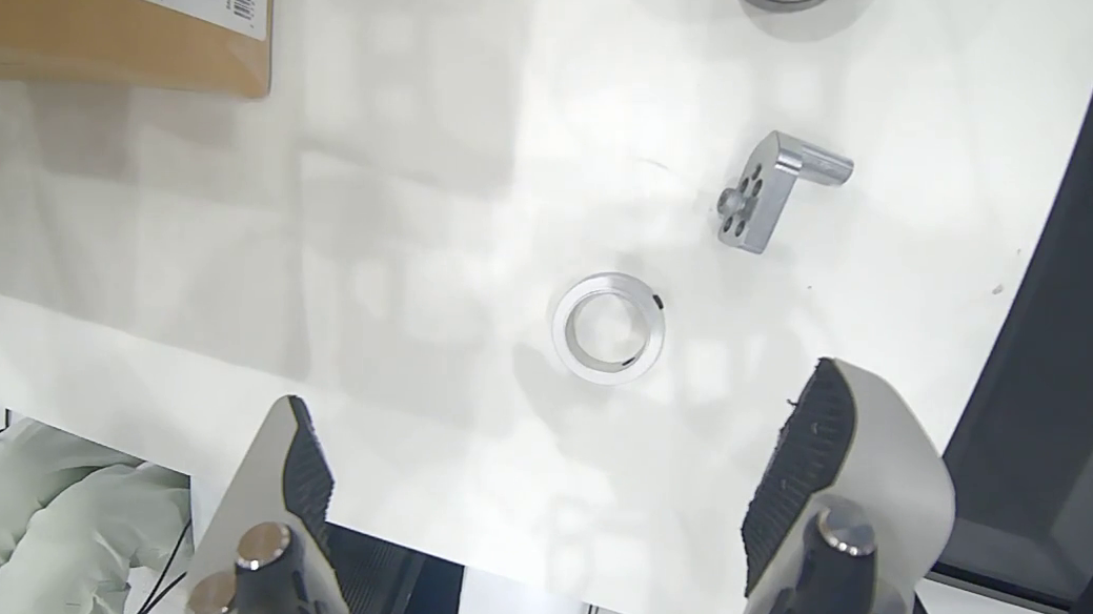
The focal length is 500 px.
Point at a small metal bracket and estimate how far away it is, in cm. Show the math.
Position in the image: (747, 207)
Endpoints: (718, 232), (818, 147)
Span in pixels = √((818 - 718)² + (232 - 147)²) = 131 px
True span ≈ 4.6 cm
Depth = focal length · true span / span in pixels = 500 · 4.6 / 131 = 17.6 cm
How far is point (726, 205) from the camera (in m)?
0.18
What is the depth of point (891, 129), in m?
0.18
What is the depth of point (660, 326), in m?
0.21
